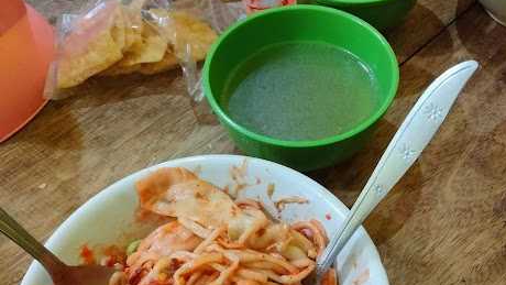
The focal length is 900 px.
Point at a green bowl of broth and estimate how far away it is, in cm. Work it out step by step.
Pixel: (300, 84)
Endpoints: (204, 86), (397, 84)
Apparent size = √((397 - 204)² + (86 - 84)²) = 193 px
Actual size ≈ 11.4 cm
Distance = focal length × actual size / apparent size = 900 × 11.4 / 193 = 53.2 cm
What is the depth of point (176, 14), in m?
0.577
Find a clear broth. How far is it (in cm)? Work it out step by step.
Pixel: (300, 91)
Endpoints: (222, 94), (378, 89)
Apparent size = √((378 - 222)² + (94 - 89)²) = 156 px
Actual size ≈ 9.2 cm
Distance = focal length × actual size / apparent size = 900 × 9.2 / 156 = 53.1 cm
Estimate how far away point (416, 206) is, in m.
0.497
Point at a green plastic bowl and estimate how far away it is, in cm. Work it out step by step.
Pixel: (300, 31)
Endpoints: (204, 77), (397, 79)
Apparent size = √((397 - 204)² + (79 - 77)²) = 193 px
Actual size ≈ 11.4 cm
Distance = focal length × actual size / apparent size = 900 × 11.4 / 193 = 53.2 cm
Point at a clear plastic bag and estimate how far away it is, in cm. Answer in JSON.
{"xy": [152, 32], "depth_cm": 57.1}
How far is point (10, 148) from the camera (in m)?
0.534
